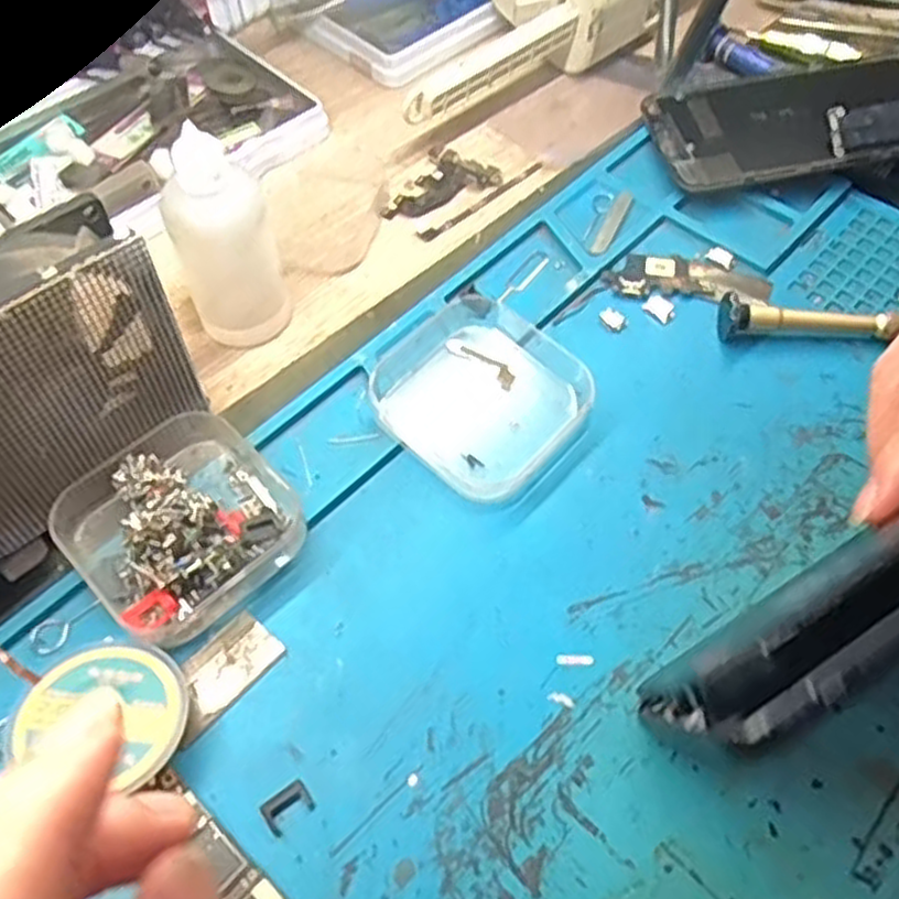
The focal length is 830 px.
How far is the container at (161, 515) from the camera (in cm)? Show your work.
Opposite edges: (92, 592), (265, 458)
Physical size ≈ 6.7 cm
Size in pixels = √((265 - 92)² + (592 - 458)²) = 219 px
Distance from the camera = focal length × physical size / size in pixels = 830 × 6.7 / 219 = 25.4 cm
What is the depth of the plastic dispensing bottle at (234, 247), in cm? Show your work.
Opposite edges: (185, 121), (259, 345)
Physical size ≈ 8.3 cm
Size in pixels = √((259 - 185)² + (345 - 121)²) = 236 px
Distance from the camera = focal length × physical size / size in pixels = 830 × 8.3 / 236 = 29.2 cm
